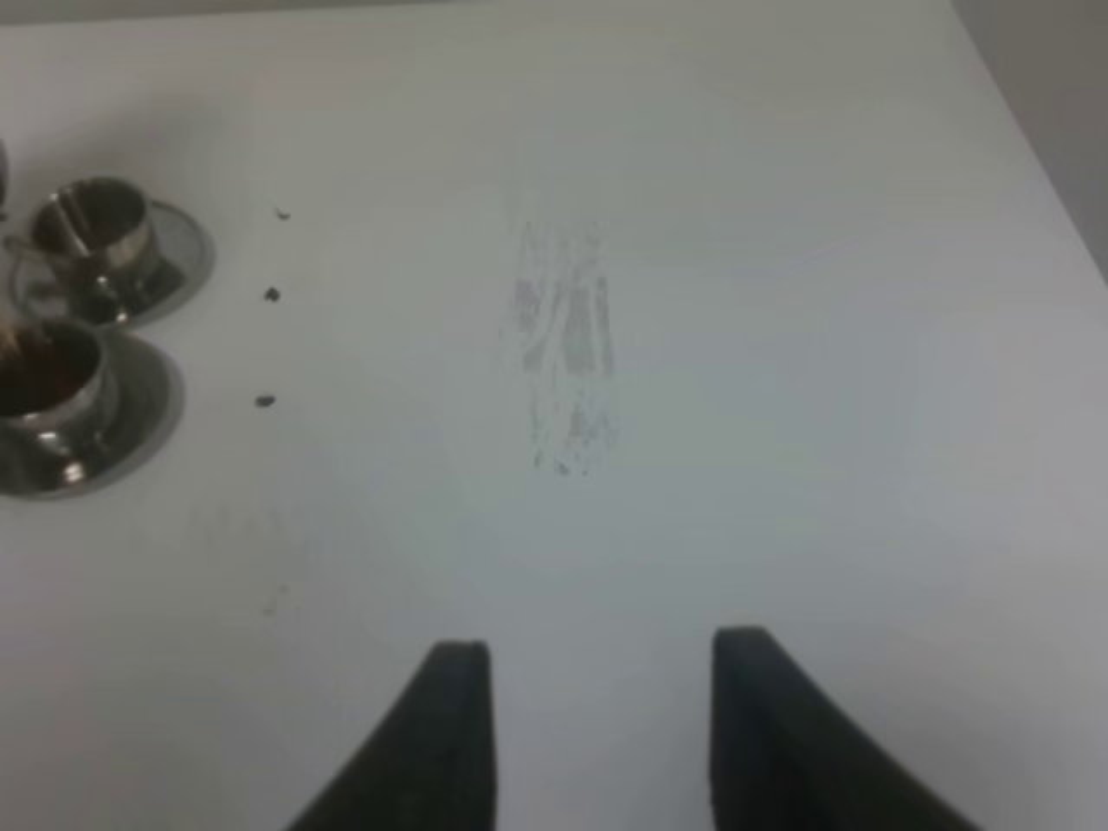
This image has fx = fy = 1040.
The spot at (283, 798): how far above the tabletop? 0 millimetres
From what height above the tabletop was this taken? 362 millimetres
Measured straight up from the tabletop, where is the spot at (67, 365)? 30 millimetres
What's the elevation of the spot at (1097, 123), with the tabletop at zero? 25 millimetres
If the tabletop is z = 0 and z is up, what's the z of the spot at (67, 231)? 27 millimetres
